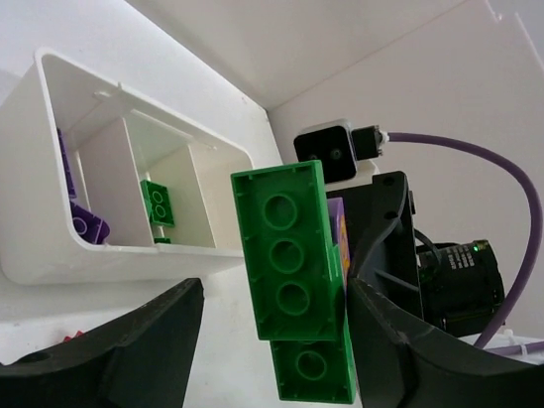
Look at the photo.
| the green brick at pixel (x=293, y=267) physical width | 1.3 inches |
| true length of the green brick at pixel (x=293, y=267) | 2.5 inches |
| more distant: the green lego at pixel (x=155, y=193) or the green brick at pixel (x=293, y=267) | the green lego |
